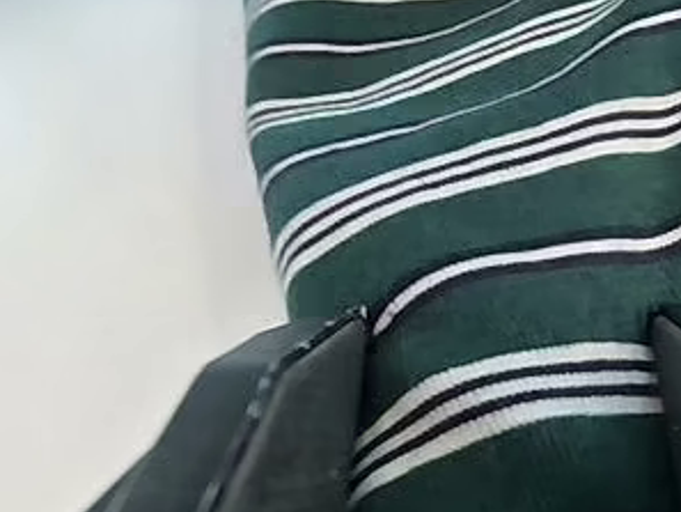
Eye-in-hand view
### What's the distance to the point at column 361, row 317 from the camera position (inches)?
around 3.8 in

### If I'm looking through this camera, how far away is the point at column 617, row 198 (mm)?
around 105 mm

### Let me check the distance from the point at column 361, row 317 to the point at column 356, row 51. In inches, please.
around 3.2 in

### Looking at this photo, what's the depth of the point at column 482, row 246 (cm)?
around 10.5 cm

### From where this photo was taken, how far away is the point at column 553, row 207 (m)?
around 0.107 m

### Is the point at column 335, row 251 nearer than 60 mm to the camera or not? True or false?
false

